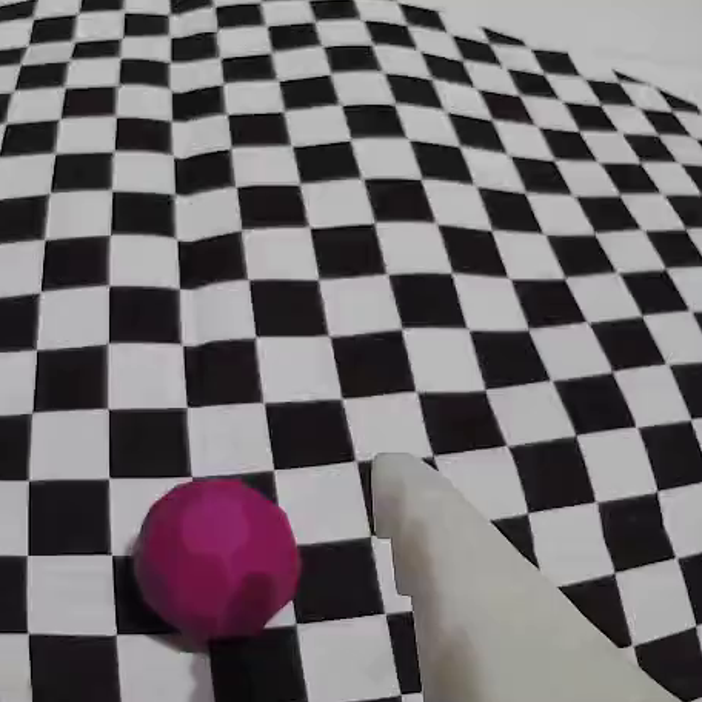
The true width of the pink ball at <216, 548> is 31 mm.
